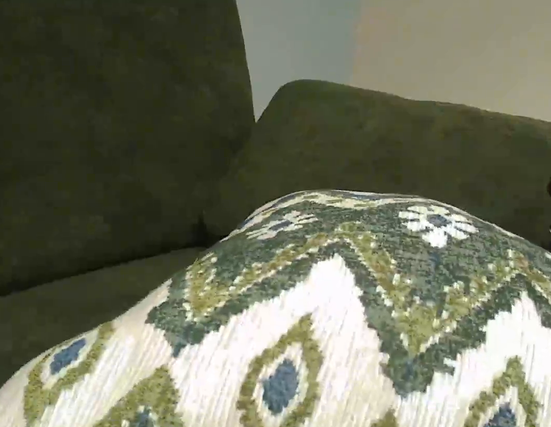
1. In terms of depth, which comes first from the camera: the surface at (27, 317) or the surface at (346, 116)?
The surface at (27, 317).
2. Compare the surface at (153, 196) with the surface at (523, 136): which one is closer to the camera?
The surface at (523, 136).
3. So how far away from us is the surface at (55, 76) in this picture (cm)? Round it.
59 cm.
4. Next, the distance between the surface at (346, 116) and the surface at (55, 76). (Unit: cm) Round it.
35 cm.
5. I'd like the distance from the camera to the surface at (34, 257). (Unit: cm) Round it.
57 cm.
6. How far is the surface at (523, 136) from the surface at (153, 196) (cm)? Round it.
47 cm.
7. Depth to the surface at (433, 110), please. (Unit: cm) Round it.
64 cm.
